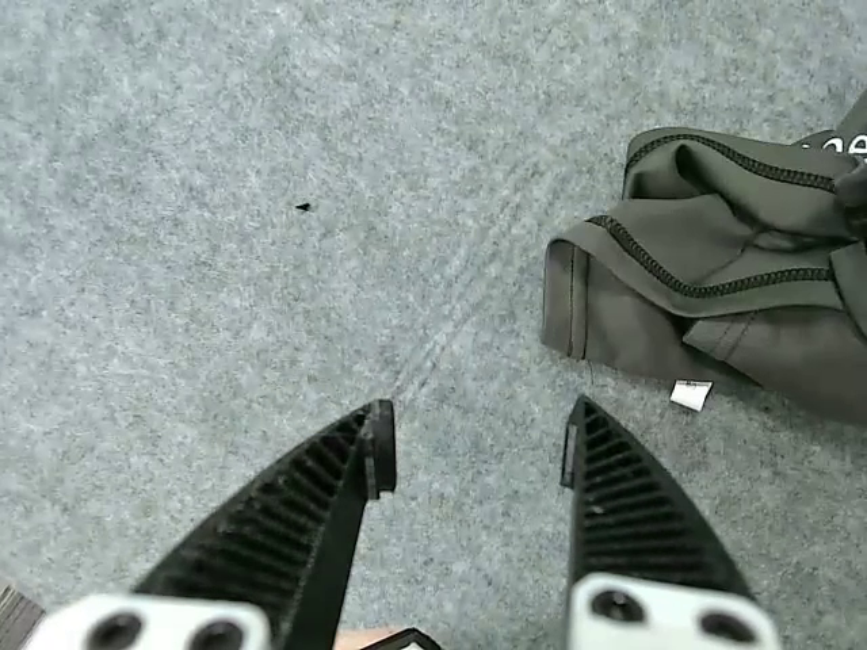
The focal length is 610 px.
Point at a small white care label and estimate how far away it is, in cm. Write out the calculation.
Location: (691, 393)
Edge pixels: (675, 385), (706, 397)
Size in the image = √((706 − 675)² + (397 − 385)²) = 33 px
Actual size ≈ 1.5 cm
Distance from the camera = focal length × actual size / size in the image = 610 × 1.5 / 33 = 27.7 cm
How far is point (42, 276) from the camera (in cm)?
28.2
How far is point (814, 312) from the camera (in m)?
0.22
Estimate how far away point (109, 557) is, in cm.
27.9
